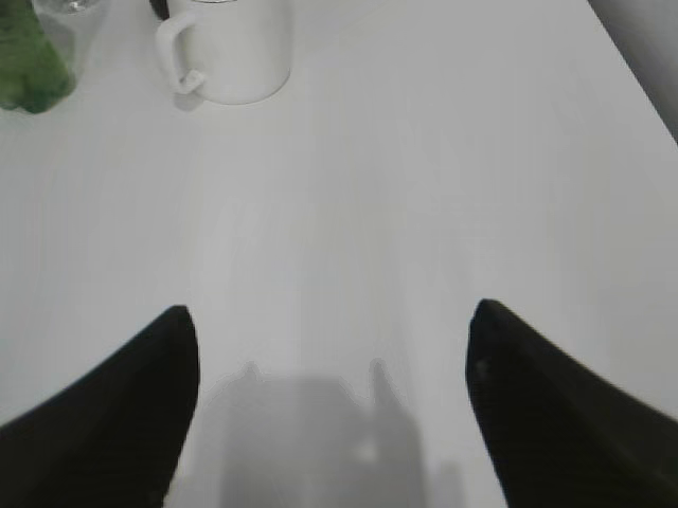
The depth of the spot at pixel (483,187) is 32 cm.
The range from the camera to the spot at pixel (423,164) is 33 cm.
The spot at pixel (381,253) lies at roughly 30 cm from the camera.
For the spot at pixel (415,150) versus the spot at pixel (144,267), closer to the camera is the spot at pixel (144,267).
From the viewpoint of this photo, the spot at pixel (257,407) is 25 cm away.
The camera's distance to the spot at pixel (259,293) comes out to 28 cm.
